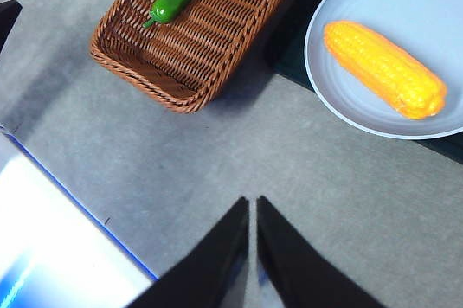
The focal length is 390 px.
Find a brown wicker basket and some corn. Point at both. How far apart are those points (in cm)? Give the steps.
Brown wicker basket: pixel (181, 60), depth ≈ 47.7 cm
Corn: pixel (398, 78), depth ≈ 33.1 cm
Gap in the image plane ≈ 21.3 cm
Depth gap = 47.7 − 33.1 = 14.6 cm
Distance = √(gap in the image plane² + depth gap²) = √(21.3² + 14.6²) = 25.8 cm
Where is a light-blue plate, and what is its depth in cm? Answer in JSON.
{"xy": [446, 4], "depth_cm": 38.3}
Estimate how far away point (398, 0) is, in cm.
40.2
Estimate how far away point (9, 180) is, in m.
0.52
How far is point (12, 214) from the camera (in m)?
0.50
